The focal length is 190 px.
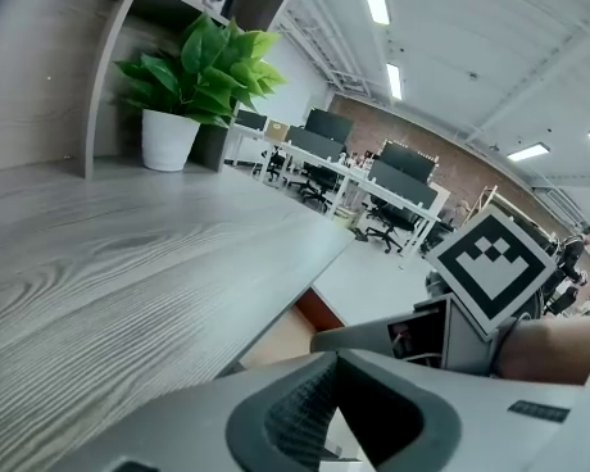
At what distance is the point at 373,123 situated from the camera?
4138mm

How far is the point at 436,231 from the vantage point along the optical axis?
2709 millimetres

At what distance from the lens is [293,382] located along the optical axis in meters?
0.06

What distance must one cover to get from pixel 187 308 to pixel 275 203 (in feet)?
0.87

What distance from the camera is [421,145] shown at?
3.70 metres

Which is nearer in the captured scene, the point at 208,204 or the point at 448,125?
the point at 208,204

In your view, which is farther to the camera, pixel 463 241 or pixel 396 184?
pixel 396 184

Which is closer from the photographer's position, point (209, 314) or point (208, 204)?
point (209, 314)

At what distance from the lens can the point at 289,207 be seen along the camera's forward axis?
365mm

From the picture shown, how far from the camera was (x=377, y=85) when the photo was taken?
3.38 metres

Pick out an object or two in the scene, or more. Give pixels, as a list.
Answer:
- potted plant (189,75)

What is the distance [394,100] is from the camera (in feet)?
11.96

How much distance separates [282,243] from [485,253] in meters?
0.20

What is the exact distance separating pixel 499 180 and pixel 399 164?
11.845ft

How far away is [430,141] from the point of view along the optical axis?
3580 mm

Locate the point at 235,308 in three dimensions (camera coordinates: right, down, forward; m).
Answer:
(-0.044, 0.051, 0.133)

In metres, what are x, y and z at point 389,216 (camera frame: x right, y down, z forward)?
(1.308, -0.298, 2.500)

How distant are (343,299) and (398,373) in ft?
4.75
